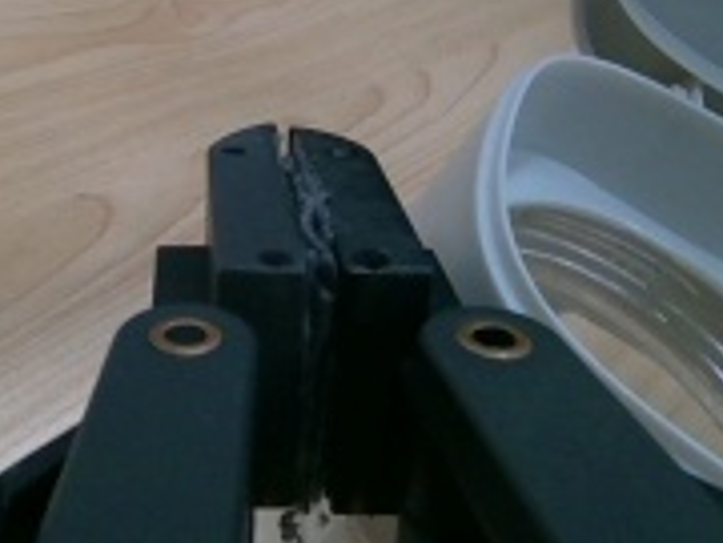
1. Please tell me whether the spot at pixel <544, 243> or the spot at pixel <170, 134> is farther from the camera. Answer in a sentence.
That would be the spot at pixel <170, 134>.
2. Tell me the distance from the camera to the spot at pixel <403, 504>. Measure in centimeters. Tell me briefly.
Looks like 8.8 centimetres.
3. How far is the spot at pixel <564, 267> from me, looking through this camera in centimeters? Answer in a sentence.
I'd say 19.2 centimetres.
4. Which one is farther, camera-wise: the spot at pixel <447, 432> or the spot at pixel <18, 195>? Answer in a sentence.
The spot at pixel <18, 195> is further.
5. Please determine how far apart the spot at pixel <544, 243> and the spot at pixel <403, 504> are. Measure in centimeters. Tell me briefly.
Approximately 11.0 centimetres.
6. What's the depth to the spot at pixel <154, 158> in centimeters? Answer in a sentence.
The camera is 23.2 centimetres from the spot at pixel <154, 158>.
